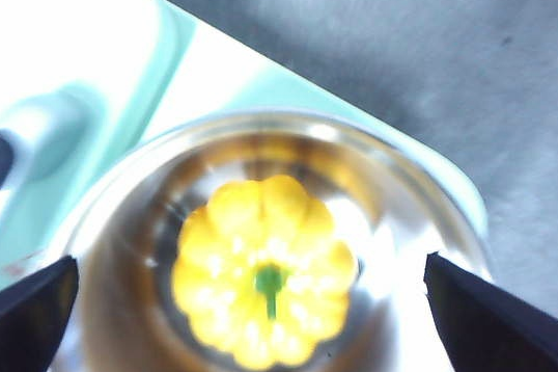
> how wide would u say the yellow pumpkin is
7.5 centimetres
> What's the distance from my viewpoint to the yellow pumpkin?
18.8 centimetres
